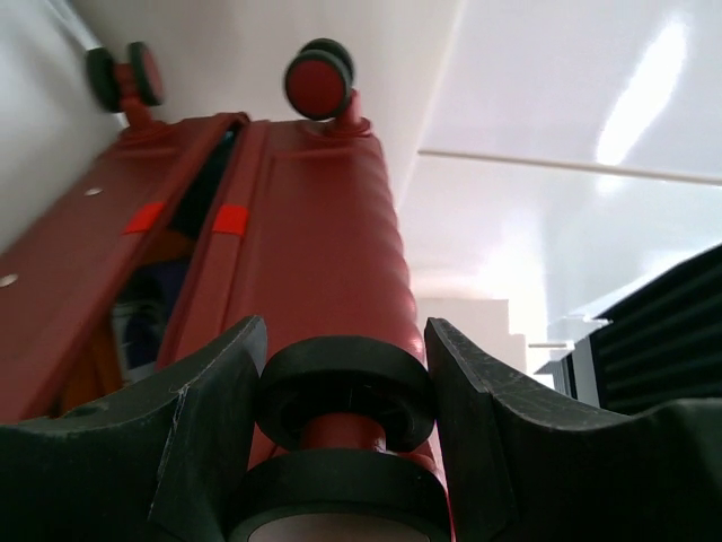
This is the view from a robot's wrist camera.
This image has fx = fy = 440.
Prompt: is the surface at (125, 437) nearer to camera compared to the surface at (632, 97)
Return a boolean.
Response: True

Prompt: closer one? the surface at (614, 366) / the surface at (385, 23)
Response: The surface at (385, 23)

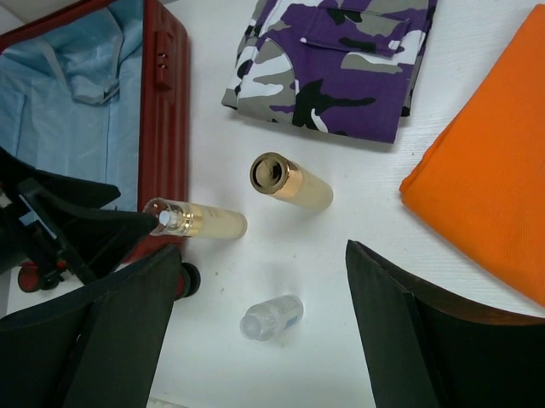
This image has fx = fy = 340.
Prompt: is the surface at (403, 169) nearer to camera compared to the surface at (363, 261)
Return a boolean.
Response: False

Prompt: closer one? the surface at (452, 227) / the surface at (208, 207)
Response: The surface at (452, 227)

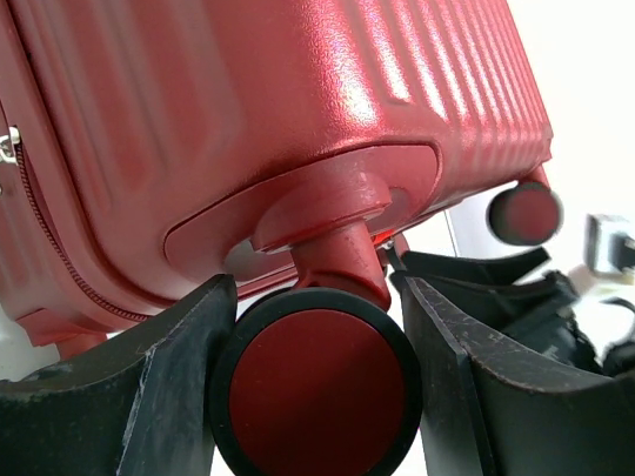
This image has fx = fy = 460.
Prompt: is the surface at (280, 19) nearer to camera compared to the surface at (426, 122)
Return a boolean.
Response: True

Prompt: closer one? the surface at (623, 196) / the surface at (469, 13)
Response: The surface at (469, 13)

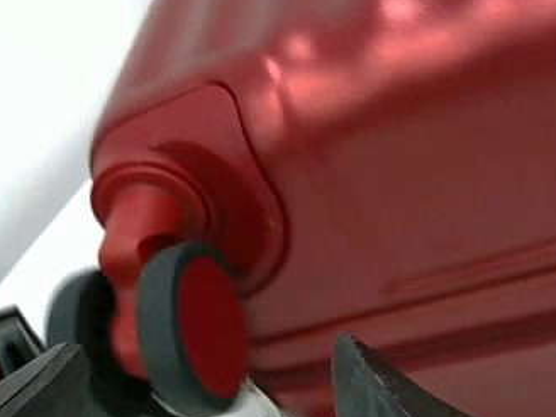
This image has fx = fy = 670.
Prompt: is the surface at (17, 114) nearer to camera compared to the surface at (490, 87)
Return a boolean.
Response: False

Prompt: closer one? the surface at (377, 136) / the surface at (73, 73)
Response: The surface at (377, 136)

